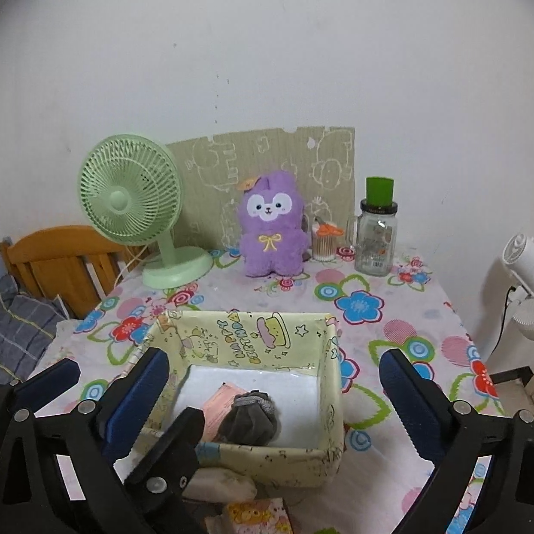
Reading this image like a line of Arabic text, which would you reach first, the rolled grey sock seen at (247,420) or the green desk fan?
the rolled grey sock
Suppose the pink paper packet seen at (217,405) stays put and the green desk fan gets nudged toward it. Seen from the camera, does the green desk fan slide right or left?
right
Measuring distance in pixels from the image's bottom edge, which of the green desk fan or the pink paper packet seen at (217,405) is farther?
the green desk fan
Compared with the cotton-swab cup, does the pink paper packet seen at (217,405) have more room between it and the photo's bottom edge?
no
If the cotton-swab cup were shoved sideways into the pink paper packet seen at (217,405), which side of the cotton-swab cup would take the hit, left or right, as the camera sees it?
left
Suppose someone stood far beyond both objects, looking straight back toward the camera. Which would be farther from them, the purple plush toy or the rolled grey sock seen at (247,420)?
the rolled grey sock
